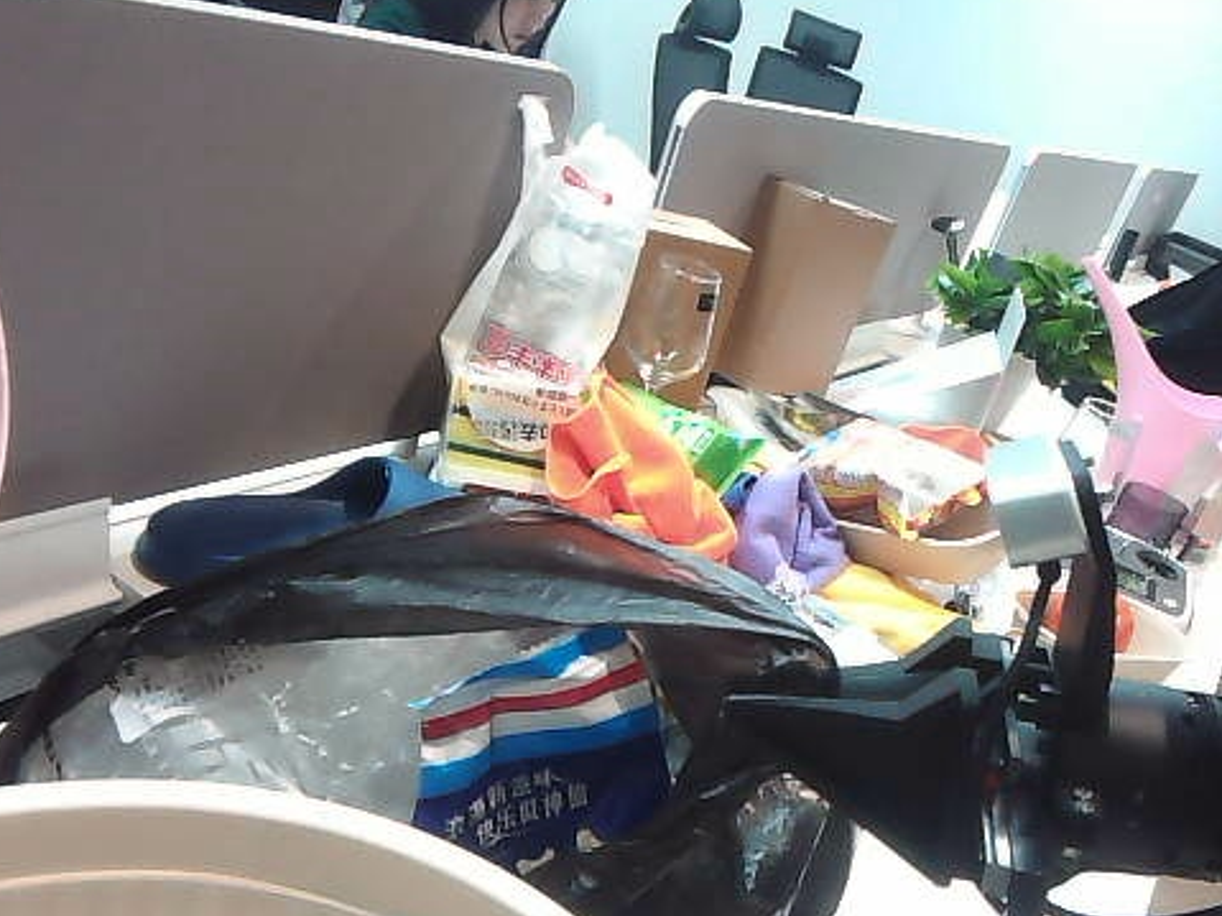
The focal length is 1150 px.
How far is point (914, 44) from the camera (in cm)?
458.8
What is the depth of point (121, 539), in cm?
78.4
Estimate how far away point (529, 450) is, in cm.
92.4
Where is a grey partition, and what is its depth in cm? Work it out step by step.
Pixel: (210, 253)
Edge pixels: (144, 497), (228, 9)
Apparent span = √((228 - 144)² + (497 - 9)²) = 495 px
Actual span ≈ 32.5 cm
Depth = focal length × actual span / apparent span = 1150 × 32.5 / 495 = 75.5 cm
